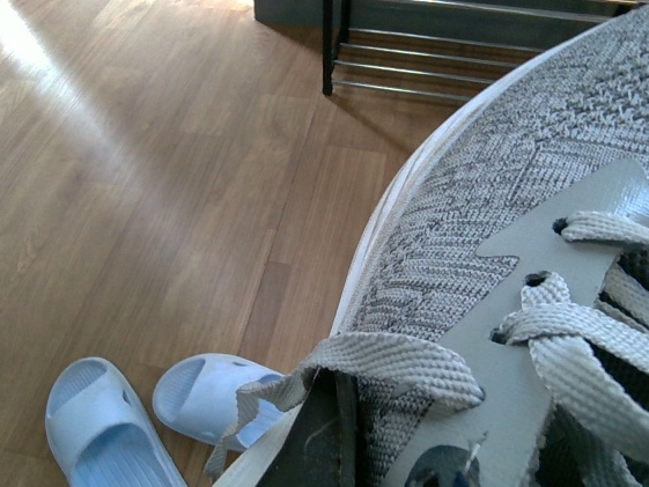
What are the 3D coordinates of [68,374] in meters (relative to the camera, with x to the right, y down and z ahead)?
(-0.290, 0.148, 0.509)

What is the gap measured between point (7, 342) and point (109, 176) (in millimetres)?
298

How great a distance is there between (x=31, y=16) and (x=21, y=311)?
82.1 centimetres

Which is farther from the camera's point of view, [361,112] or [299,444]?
[361,112]

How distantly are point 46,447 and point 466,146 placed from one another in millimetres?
587

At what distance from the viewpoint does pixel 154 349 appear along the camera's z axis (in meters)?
0.579

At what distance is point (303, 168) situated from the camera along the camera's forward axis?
76.9 cm

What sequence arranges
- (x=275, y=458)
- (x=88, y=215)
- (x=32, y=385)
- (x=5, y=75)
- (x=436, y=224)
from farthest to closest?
(x=5, y=75), (x=88, y=215), (x=32, y=385), (x=436, y=224), (x=275, y=458)

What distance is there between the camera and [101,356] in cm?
57.2

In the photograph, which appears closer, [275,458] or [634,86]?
[275,458]

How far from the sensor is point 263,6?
1013 mm

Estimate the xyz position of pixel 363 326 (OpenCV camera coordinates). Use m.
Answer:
(0.008, 0.017, 0.094)

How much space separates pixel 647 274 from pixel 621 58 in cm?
7.0

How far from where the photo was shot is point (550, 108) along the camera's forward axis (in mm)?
118

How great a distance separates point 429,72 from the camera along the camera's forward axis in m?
0.923

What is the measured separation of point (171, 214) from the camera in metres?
0.705

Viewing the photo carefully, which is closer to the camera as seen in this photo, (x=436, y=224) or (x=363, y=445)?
(x=363, y=445)

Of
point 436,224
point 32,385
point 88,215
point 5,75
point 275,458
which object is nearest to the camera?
point 275,458

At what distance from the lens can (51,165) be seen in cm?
76.2

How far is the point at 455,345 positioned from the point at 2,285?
28.55 inches

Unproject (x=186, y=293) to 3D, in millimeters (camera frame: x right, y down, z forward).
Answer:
(-189, 68, 627)

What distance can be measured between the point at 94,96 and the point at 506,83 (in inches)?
36.23

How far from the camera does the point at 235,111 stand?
2.804ft
